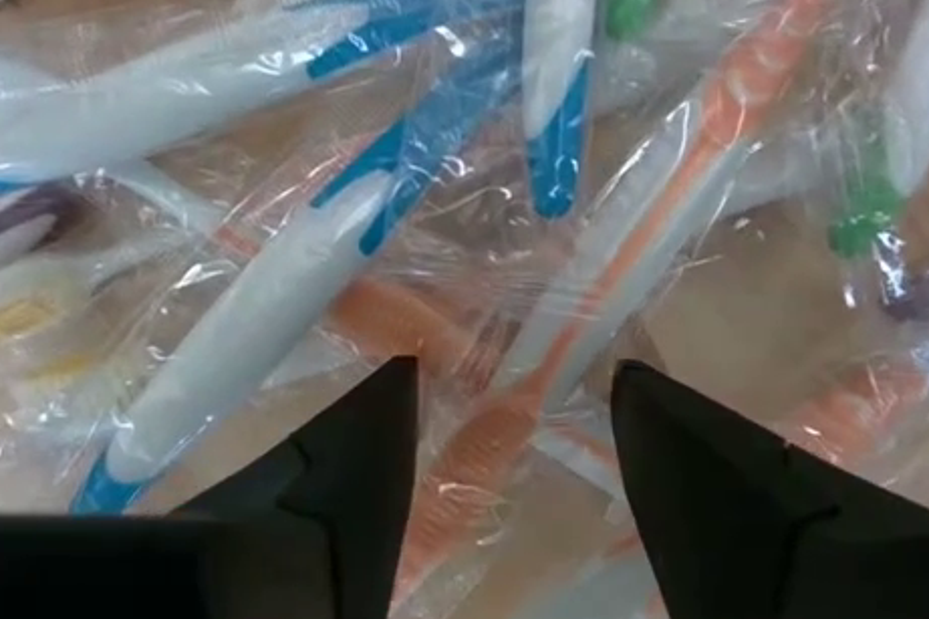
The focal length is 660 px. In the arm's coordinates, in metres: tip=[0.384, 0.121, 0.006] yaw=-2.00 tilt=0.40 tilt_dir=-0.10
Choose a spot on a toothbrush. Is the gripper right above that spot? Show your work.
Toothbrush: pixel (565, 7)
Spot straight below the gripper: (521, 377)
Gap right in the image ≈ 0.007 m
Gap up in the image ≈ 0.055 m
Image right, in the arm's axes = (cos(yaw), sin(yaw)) = (cos(-2.00), sin(-2.00)) = (-0.416, -0.909)
Image up, in the arm's axes = (-sin(yaw), cos(yaw)) = (0.909, -0.416)
Move = gap right × image right + gap up × image up = 0.007 × (-0.416, -0.909) + 0.055 × (0.909, -0.416) = (0.047, -0.029) m
Target = tip + move = (0.384, 0.121) + (0.047, -0.029) = (0.431, 0.092) m
Length of the move = √(0.047² + (-0.029)²) = 0.055 m
Lined up (within 0.02 m)? 0.055 ≥ 0.02, so no
